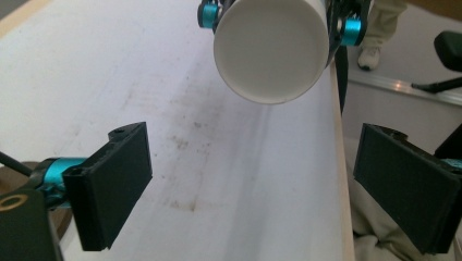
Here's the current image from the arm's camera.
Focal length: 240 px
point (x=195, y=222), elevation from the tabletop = 0.0 centimetres
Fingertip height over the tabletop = 13.2 centimetres
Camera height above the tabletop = 22.8 centimetres
